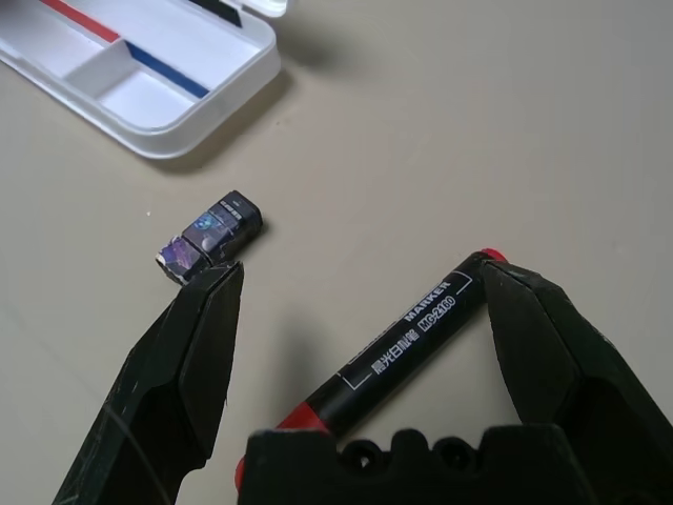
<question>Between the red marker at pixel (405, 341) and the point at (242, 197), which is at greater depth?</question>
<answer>the point at (242, 197)</answer>
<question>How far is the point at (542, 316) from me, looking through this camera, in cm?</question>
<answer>8.9 centimetres</answer>
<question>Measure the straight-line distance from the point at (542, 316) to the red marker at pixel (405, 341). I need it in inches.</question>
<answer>2.5 inches</answer>
